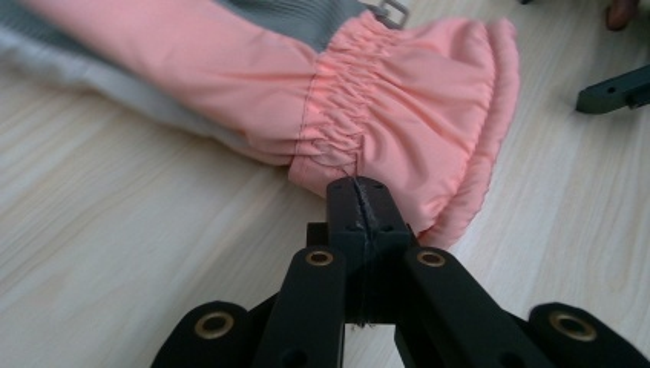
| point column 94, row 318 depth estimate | 11.0 cm |
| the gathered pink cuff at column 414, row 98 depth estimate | 12.3 cm |
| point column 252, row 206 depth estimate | 13.3 cm |
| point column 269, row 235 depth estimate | 13.0 cm |
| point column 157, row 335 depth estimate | 11.2 cm |
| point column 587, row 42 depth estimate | 20.5 cm |
